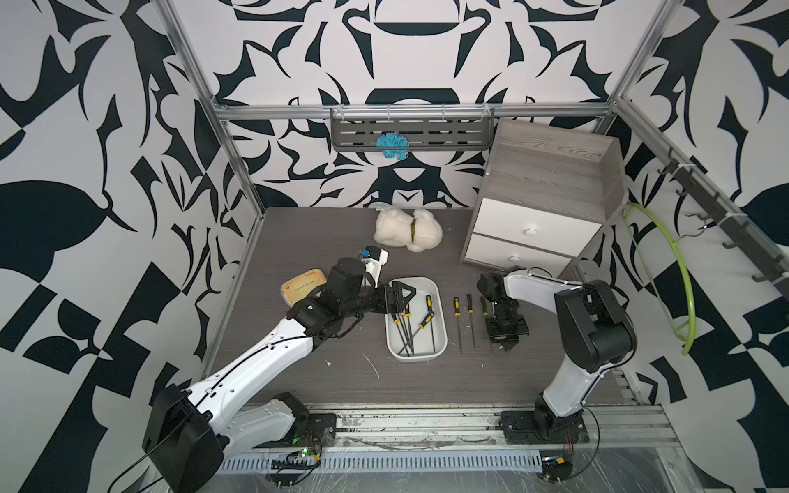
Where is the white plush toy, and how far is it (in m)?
(419, 231), 1.050 m
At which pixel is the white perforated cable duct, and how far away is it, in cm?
(501, 459), 71.9 cm
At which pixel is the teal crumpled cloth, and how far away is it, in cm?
(391, 144), 92.5 cm
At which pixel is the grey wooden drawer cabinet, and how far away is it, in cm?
(546, 196), 82.3 cm
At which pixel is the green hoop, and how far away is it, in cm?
(689, 346), 65.4 cm
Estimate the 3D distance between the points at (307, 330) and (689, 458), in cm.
92.3
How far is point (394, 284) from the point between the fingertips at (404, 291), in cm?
9.0
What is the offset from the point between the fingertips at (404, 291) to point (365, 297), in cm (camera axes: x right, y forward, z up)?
-8.5, -11.1, 0.6
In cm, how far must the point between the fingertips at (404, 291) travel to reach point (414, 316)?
21.6
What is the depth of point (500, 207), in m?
0.820
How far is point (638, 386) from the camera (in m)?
0.867
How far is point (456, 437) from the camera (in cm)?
74.5
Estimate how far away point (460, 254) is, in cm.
104.2
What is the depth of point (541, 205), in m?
0.798
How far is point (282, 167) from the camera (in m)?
1.117
